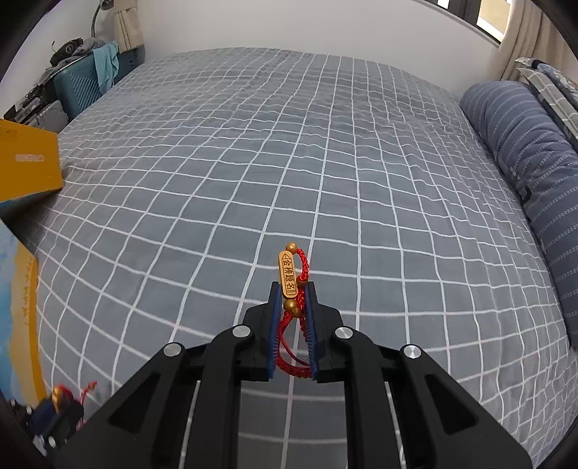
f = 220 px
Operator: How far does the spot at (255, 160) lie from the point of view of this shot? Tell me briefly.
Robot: The spot at (255, 160) sits about 11.9 in away.
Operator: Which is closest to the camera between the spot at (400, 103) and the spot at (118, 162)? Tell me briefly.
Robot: Going with the spot at (118, 162).
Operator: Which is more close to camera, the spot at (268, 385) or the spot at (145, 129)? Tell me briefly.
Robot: The nearer one is the spot at (268, 385).
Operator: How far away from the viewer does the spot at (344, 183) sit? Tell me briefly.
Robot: I'd estimate 11.5 in.
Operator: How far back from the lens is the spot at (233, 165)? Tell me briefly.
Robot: Close to 11.5 in.
